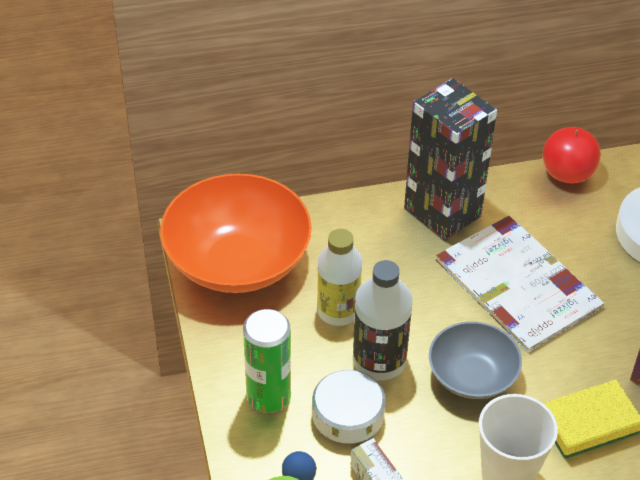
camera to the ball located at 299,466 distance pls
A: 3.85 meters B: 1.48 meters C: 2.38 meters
B: 1.48 meters
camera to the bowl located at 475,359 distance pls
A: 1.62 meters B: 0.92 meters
A: 1.62 meters
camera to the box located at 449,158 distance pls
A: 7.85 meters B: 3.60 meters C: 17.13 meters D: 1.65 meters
D: 1.65 meters
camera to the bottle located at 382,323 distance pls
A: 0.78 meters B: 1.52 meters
B: 1.52 meters
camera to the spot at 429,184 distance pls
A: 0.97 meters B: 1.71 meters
B: 1.71 meters
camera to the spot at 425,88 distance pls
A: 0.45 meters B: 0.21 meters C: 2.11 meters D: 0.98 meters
C: 2.11 meters
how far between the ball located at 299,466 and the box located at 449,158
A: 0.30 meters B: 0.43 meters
B: 0.43 meters
